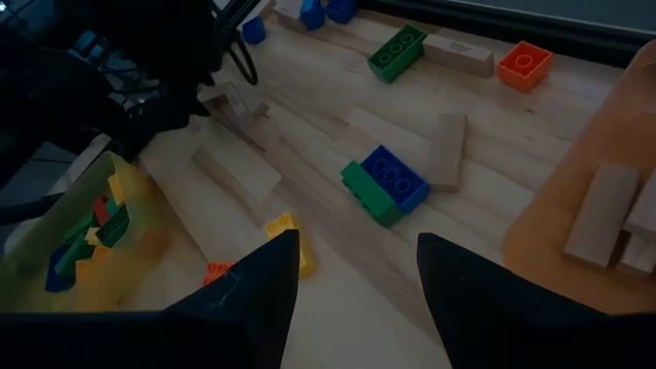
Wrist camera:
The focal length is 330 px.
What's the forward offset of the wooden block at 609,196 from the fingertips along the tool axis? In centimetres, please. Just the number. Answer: 11.6
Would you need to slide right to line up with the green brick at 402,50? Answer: Yes
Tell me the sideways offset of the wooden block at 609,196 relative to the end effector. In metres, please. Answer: 0.182 right
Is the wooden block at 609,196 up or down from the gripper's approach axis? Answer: down
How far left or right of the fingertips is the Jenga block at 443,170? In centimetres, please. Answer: 8.9 right
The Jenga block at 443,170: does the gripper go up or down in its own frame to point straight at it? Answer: down
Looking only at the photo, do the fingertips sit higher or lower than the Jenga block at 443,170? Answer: Lower
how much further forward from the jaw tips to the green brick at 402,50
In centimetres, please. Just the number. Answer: 30.6
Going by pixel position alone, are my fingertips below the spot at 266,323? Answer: No
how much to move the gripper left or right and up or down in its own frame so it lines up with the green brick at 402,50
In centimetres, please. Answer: 6.8 right / 6.7 up
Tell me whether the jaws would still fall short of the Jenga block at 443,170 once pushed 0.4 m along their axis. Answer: No
